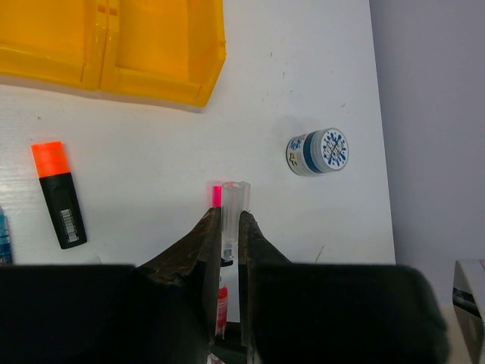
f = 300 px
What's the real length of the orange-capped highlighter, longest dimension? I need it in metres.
0.102 m
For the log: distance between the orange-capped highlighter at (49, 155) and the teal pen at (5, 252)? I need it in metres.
0.095 m
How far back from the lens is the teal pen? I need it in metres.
0.266 m
